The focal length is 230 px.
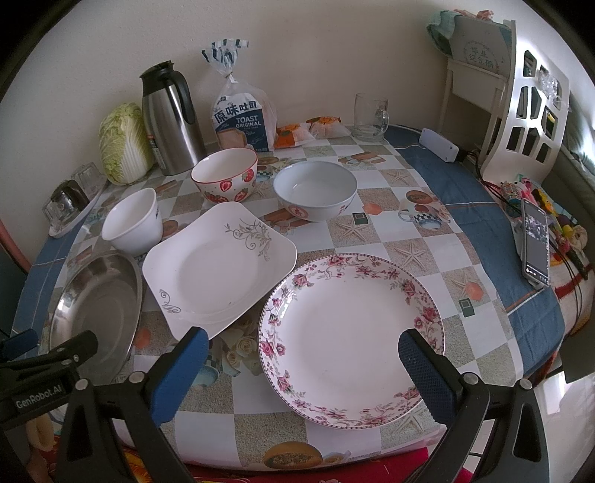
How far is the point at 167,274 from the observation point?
0.859ft

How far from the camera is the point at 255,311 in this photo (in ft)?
0.800

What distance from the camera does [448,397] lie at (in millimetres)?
55

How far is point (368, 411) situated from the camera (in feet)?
0.540

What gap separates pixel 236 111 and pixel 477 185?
55.3 centimetres

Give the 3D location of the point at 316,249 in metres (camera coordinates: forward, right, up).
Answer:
(0.293, 0.019, 0.016)

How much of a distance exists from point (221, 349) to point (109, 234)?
26.9cm

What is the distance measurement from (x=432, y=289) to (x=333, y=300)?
12.7 cm

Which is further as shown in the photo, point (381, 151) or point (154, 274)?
point (381, 151)

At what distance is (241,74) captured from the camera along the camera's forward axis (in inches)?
16.33

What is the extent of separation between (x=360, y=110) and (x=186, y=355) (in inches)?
23.38

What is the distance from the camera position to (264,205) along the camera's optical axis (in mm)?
352

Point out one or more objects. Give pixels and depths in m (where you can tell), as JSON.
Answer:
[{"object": "glass mug", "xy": [370, 117]}, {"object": "pale bowl", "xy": [315, 191], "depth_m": 0.323}, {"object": "white square bowl", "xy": [132, 221]}, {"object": "phone", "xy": [535, 242]}, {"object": "floral round plate", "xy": [351, 338], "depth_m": 0.216}, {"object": "strawberry bowl", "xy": [225, 174]}]

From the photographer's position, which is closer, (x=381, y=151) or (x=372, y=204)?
(x=372, y=204)

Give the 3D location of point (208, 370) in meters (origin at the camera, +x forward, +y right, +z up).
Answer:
(0.202, -0.096, -0.112)

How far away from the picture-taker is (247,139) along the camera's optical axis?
43.9 cm

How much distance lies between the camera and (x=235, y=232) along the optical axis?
30.5cm

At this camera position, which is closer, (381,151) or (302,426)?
(302,426)
